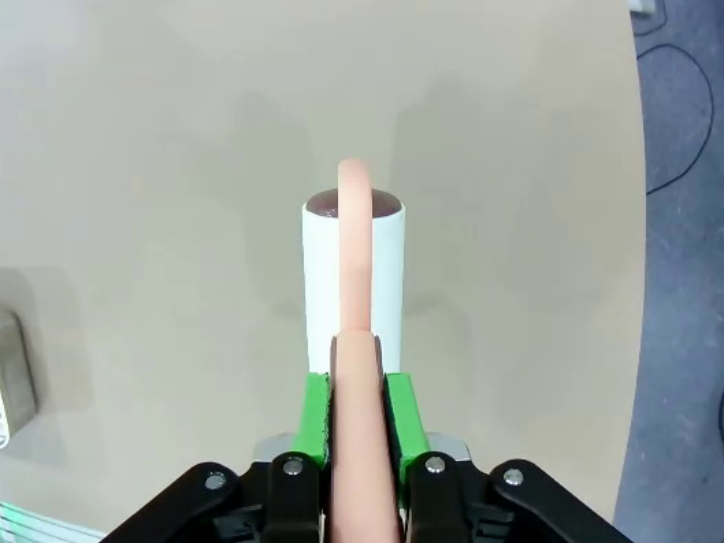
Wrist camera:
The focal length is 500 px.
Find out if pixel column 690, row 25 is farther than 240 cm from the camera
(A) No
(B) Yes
A
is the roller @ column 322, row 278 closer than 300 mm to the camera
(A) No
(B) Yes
B
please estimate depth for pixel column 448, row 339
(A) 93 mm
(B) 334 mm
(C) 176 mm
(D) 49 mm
B
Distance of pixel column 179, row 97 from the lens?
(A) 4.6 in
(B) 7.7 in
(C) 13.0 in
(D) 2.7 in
C
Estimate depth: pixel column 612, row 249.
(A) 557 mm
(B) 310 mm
B
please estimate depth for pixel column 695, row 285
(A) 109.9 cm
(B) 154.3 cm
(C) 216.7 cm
A
